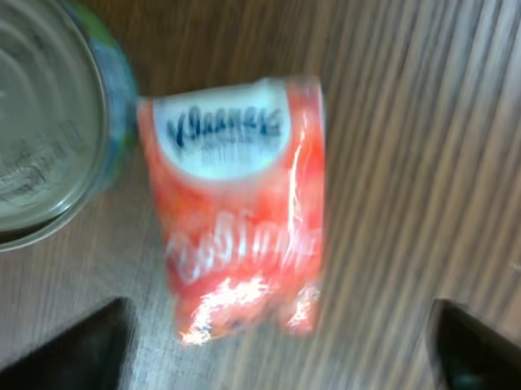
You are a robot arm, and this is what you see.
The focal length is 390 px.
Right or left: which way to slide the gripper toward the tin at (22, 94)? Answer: left
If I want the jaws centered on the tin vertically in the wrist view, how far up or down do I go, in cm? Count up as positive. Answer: +5
